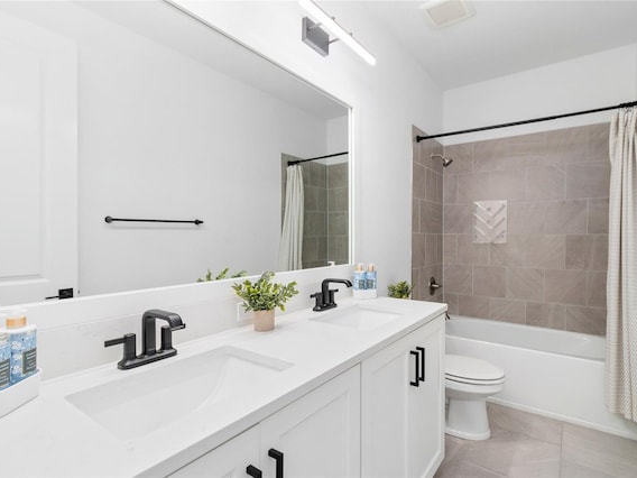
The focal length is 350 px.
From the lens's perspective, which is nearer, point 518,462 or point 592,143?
point 518,462

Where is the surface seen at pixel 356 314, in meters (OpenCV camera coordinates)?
(0.19, 0.38, 1.72)

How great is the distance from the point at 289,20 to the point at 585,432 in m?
2.88

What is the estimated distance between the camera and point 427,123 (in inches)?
117

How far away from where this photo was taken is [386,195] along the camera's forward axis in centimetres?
231

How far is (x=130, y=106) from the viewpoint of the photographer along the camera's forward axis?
105 cm

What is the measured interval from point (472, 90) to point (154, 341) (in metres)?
3.32

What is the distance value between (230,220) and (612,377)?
2.40m

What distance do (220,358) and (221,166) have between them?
2.26ft

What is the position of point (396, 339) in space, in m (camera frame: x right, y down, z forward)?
(0.28, 0.36, 1.25)

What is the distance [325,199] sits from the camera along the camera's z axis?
1.87 metres

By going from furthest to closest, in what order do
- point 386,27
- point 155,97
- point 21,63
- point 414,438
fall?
point 386,27 > point 414,438 > point 155,97 > point 21,63

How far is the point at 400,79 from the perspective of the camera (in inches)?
98.8

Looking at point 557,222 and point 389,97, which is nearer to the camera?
point 389,97

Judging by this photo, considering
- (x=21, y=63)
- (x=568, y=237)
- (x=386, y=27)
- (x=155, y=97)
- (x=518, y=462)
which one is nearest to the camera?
(x=21, y=63)

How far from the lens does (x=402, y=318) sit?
1452 mm

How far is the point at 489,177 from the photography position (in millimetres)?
3079

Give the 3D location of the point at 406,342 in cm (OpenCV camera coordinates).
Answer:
(34, 40, 134)

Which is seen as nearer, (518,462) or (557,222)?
(518,462)

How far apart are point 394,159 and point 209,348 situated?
1.81m

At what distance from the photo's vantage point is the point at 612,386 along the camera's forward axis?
6.67 ft

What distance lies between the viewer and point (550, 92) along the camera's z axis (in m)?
2.82

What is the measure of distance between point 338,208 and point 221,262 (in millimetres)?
829
